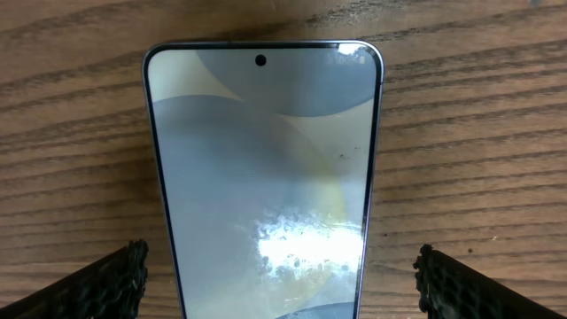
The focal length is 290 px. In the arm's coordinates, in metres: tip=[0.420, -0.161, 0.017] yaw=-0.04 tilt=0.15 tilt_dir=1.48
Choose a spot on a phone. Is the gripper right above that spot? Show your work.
Phone: pixel (264, 106)
Where the gripper would land: (281, 237)
Gap right in the image: about -0.006 m
Gap up in the image: about 0.049 m
Image right, in the arm's axes = (cos(yaw), sin(yaw)) = (cos(-0.04), sin(-0.04)) = (0.999, -0.040)
Image up, in the arm's axes = (-sin(yaw), cos(yaw)) = (0.040, 0.999)
Move = gap right * image right + gap up * image up = -0.006 * (0.999, -0.040) + 0.049 * (0.040, 0.999) = (-0.004, 0.049) m
Target = tip + move = (0.420, -0.161) + (-0.004, 0.049) = (0.416, -0.112) m
Length of the move = sqrt((-0.004)^2 + 0.049^2) = 0.049 m
Lined up (within 0.02 m)? 0.049 >= 0.02, so no
